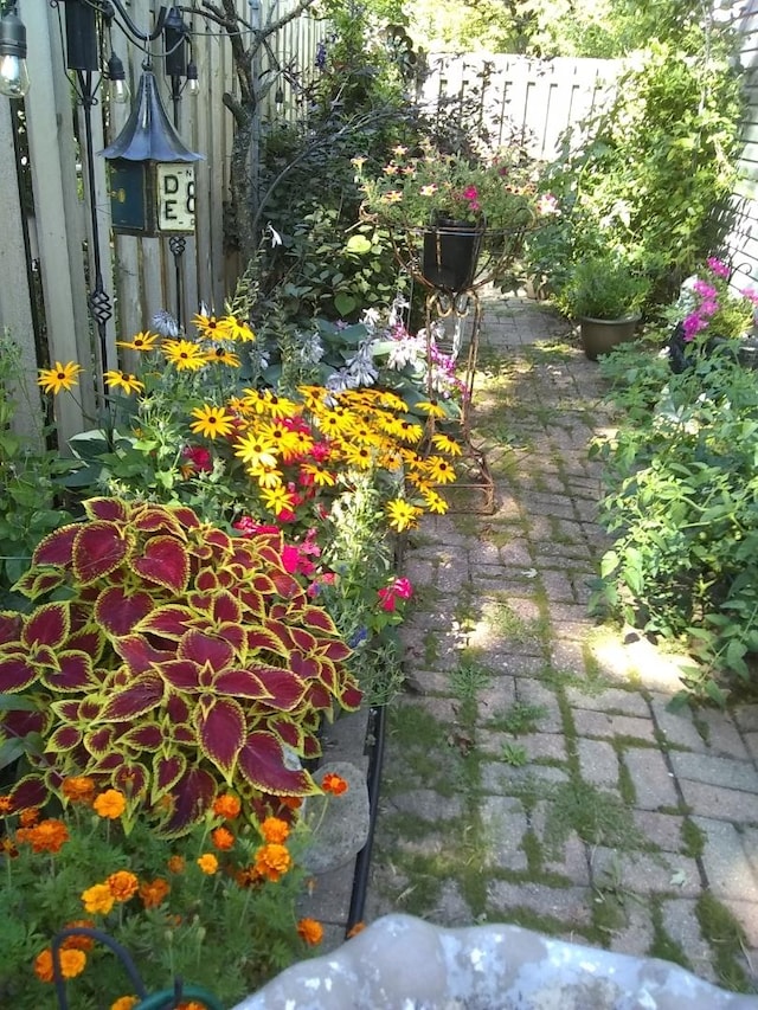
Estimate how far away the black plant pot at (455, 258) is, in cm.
353.3
